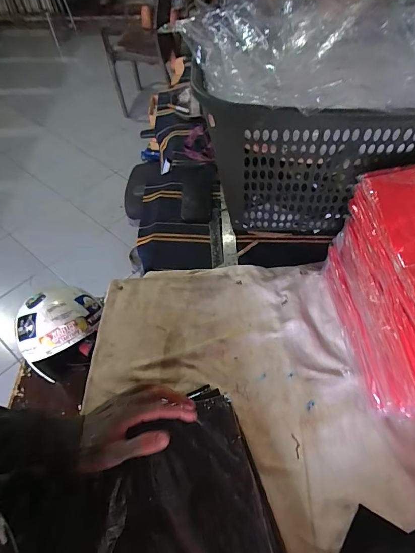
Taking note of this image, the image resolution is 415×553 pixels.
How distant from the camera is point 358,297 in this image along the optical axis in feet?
1.660

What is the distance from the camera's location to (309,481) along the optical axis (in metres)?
0.457

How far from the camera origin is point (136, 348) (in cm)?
60.2

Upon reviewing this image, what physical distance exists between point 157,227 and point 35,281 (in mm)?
1206

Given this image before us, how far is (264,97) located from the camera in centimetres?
52.8

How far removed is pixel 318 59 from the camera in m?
0.614

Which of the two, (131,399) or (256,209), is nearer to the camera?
(131,399)

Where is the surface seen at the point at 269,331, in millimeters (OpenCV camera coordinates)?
(114, 102, 604)

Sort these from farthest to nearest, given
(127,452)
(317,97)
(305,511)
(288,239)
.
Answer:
1. (288,239)
2. (317,97)
3. (305,511)
4. (127,452)

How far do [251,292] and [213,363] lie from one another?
0.162 m

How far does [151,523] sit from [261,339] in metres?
0.318

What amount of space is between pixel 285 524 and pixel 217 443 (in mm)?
144

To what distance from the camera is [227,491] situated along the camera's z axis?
41.0 cm

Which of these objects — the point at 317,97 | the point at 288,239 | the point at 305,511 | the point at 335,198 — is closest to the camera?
the point at 305,511

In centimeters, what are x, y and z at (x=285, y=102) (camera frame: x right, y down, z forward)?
(11.8, -25.6, 51.9)

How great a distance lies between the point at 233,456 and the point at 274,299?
0.295 metres

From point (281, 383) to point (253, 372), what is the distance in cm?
4.9

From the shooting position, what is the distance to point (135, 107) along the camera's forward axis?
2.567 metres

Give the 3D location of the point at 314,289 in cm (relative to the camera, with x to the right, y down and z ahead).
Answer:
(20.8, 2.8, 64.0)

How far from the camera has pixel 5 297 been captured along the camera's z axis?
1735mm

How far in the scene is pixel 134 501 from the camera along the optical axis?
40.9 cm

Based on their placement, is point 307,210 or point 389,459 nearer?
point 389,459

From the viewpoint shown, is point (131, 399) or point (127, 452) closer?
point (127, 452)
